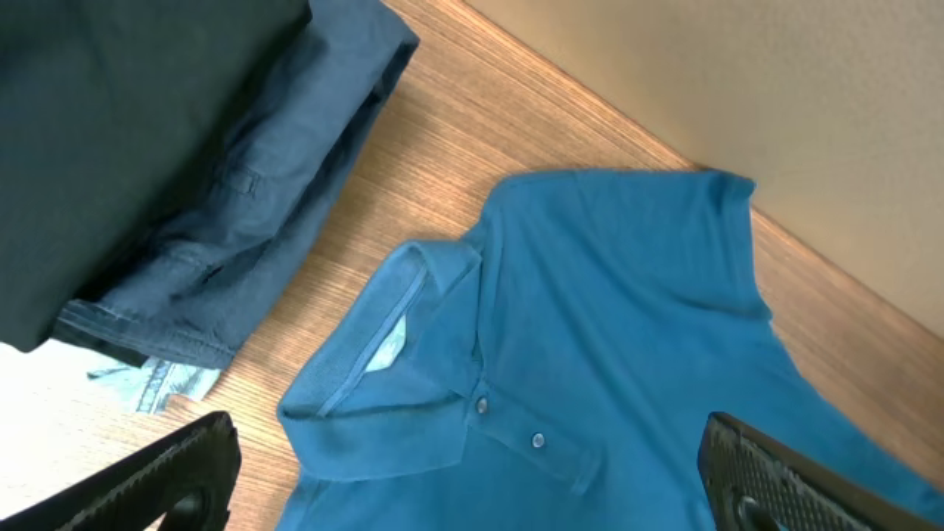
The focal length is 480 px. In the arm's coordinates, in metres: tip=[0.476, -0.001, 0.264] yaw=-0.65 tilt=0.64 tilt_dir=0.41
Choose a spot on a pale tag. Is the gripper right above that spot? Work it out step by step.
Pale tag: at (387, 347)
Going straight down, the gripper lands at: (344, 343)
Gap right in the image ≈ 0.032 m
Gap up in the image ≈ -0.004 m
Image right, in the arm's axes = (cos(yaw), sin(yaw)) = (cos(-0.65), sin(-0.65)) = (0.796, -0.605)
Image up, in the arm's axes = (-sin(yaw), cos(yaw)) = (0.605, 0.796)
Move = gap right × image right + gap up × image up = 0.032 × (0.796, -0.605) + (-0.004) × (0.605, 0.796) = (0.023, -0.023) m
Goal = tip + move = (0.476, -0.001) + (0.023, -0.023) = (0.499, -0.024) m
Distance to move = √(0.023² + (-0.023)²) = 0.033 m
Lined up (within 0.02 m)? 0.033 ≥ 0.02, so no
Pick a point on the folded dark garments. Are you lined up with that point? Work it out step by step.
Folded dark garments: at (148, 148)
Going straight down, the gripper lands at: (344, 343)
Gap right in the image ≈ -0.099 m
Gap up in the image ≈ 0.094 m
Image right, in the arm's axes = (cos(yaw), sin(yaw)) = (cos(-0.65), sin(-0.65)) = (0.796, -0.605)
Image up, in the arm's axes = (-sin(yaw), cos(yaw)) = (0.605, 0.796)
Move = gap right × image right + gap up × image up = -0.099 × (0.796, -0.605) + 0.094 × (0.605, 0.796) = (-0.022, 0.135) m
Goal = tip + move = (0.476, -0.001) + (-0.022, 0.135) = (0.454, 0.134) m
Distance to move = √((-0.022)² + 0.135²) = 0.137 m
Lined up (within 0.02 m)? 0.137 ≥ 0.02, so no
